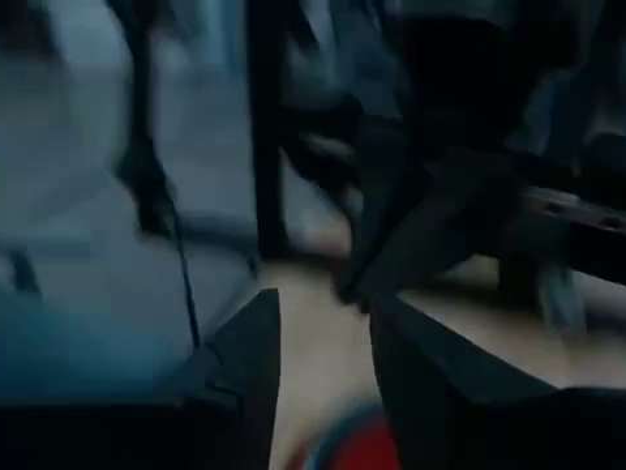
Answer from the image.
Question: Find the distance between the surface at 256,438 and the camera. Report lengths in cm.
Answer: 6.8 cm.

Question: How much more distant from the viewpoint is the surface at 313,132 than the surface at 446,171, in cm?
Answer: 5.5 cm.

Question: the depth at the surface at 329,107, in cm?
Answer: 22.6 cm.

